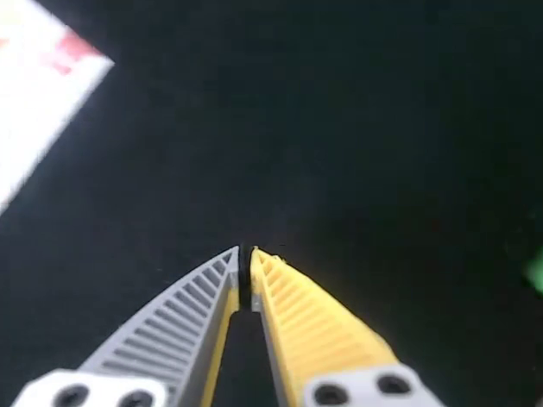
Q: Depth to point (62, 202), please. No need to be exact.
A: 0.18 m
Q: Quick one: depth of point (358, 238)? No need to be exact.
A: 0.18 m
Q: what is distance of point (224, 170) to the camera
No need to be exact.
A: 0.18 m
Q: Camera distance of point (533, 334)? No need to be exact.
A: 0.19 m
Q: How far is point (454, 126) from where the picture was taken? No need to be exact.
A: 0.18 m
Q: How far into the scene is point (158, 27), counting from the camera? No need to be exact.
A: 0.18 m
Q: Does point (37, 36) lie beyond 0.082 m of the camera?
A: yes
